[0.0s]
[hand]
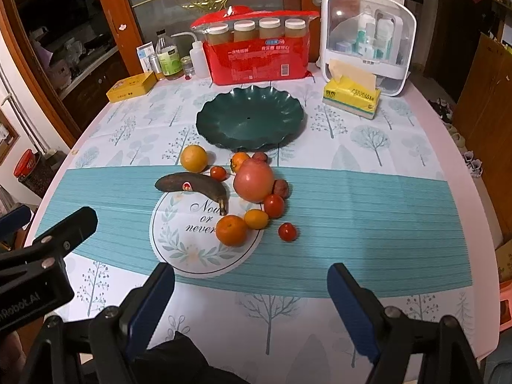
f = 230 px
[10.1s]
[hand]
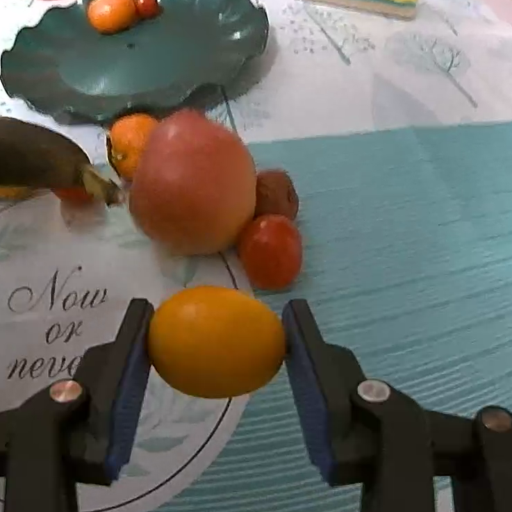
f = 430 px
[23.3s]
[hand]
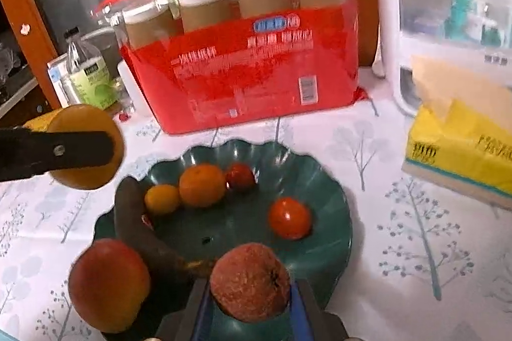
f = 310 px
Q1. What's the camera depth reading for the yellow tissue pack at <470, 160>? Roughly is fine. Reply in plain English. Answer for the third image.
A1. 221 mm or so.

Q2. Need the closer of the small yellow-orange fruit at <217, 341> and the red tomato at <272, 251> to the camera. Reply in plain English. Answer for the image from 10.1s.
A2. The small yellow-orange fruit is closer to the camera.

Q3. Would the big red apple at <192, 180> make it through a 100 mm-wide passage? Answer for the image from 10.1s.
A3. yes

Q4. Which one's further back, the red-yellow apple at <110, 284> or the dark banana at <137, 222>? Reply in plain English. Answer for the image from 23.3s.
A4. Farther: the dark banana

